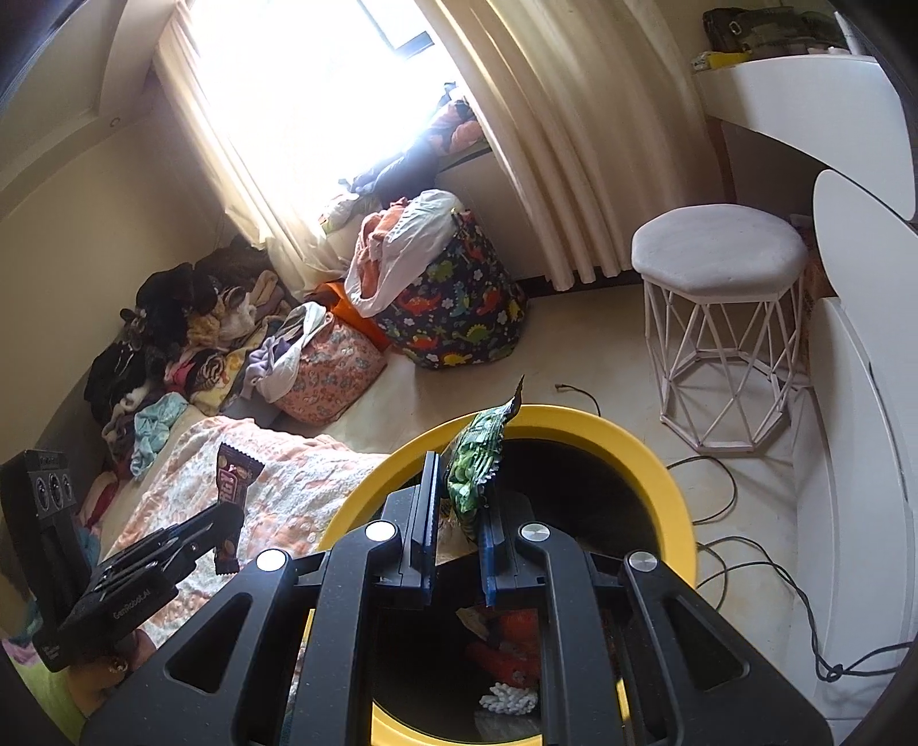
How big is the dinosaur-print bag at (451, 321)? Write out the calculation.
Physical size ~ 49.8 cm
Edge pixels: (419, 365), (499, 260)
Size in pixels = sqrt((499 - 419)**2 + (365 - 260)**2) = 132 px
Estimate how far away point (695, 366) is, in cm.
80.7
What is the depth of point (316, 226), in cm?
158.4
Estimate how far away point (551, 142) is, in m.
0.85
